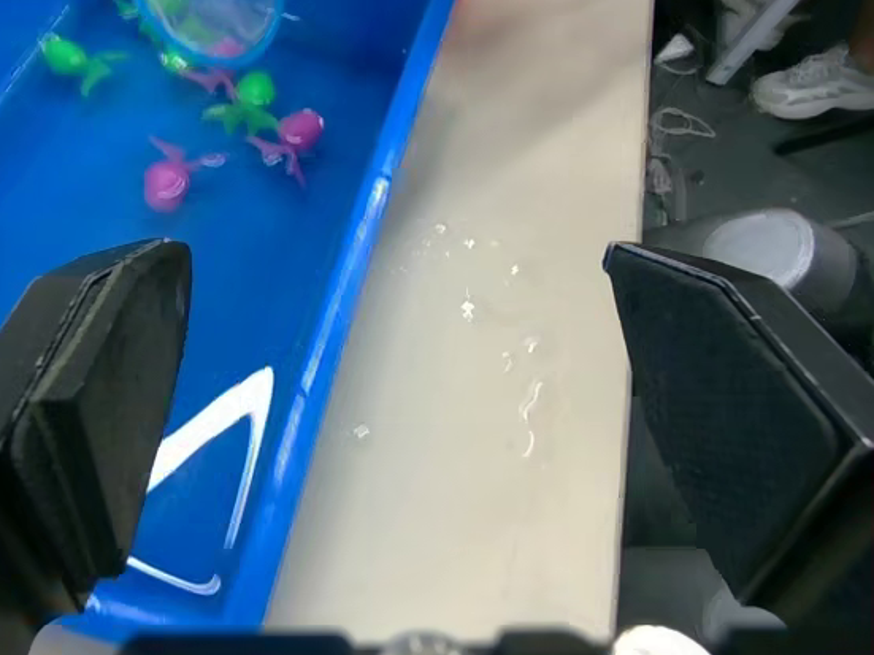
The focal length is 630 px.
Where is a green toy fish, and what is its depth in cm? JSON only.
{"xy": [256, 89], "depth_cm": 28.2}
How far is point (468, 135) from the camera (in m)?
0.355
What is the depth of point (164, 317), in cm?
8.5
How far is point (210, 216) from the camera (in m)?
0.272
